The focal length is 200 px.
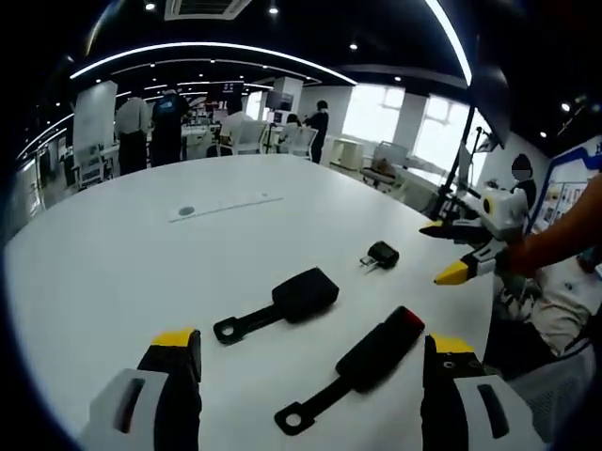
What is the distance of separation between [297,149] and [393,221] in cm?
293.7

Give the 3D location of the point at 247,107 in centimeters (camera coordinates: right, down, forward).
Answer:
(-213.9, -461.9, 545.3)

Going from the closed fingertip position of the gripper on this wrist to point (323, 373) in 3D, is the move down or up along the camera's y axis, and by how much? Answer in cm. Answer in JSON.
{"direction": "down", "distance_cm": 7.9}

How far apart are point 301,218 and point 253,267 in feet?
0.627

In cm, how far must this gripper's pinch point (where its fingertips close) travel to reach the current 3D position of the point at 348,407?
11.4

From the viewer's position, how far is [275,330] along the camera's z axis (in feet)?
0.686

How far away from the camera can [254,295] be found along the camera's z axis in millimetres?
245

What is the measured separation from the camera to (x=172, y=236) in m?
0.305

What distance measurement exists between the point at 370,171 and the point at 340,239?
2.547 meters

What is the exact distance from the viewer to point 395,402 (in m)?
0.146

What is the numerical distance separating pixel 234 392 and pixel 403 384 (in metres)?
0.181

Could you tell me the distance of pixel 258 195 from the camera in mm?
510

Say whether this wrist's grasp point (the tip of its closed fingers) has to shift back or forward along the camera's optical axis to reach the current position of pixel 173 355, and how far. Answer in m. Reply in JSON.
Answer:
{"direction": "back", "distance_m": 0.055}

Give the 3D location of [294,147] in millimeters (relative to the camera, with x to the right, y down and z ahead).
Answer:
(-247, -1536, 2993)

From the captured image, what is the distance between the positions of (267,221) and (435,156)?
4.641 meters

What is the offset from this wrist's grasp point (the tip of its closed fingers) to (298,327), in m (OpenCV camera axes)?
(-0.017, 0.043, 0.103)

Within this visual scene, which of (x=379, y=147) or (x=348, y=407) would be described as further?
(x=379, y=147)

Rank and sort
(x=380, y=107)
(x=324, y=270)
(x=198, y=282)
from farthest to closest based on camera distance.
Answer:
(x=380, y=107) > (x=324, y=270) > (x=198, y=282)

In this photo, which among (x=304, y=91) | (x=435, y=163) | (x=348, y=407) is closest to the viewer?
(x=348, y=407)

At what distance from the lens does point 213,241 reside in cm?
31.7

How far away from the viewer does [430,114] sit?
3264 millimetres

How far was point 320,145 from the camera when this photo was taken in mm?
3325

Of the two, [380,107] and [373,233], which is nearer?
[373,233]

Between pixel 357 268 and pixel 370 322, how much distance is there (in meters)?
0.111

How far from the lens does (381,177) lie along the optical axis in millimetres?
2488

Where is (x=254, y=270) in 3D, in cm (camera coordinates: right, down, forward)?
(-8.2, 4.2, 28.3)

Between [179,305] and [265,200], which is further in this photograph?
[265,200]
